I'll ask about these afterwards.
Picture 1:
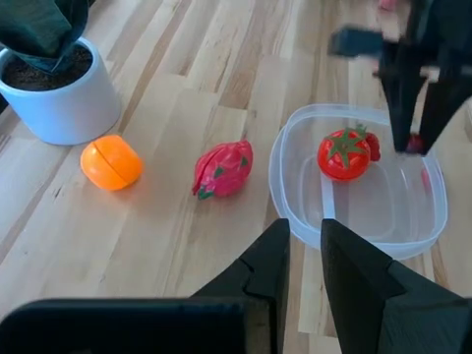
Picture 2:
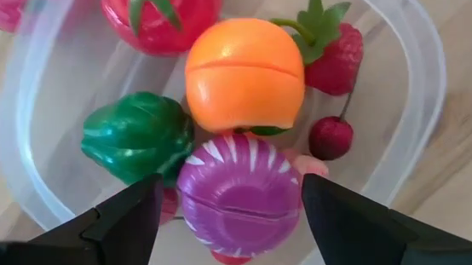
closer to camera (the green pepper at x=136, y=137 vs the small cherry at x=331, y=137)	green pepper
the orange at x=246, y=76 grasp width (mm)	47
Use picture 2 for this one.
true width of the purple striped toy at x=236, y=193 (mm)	47
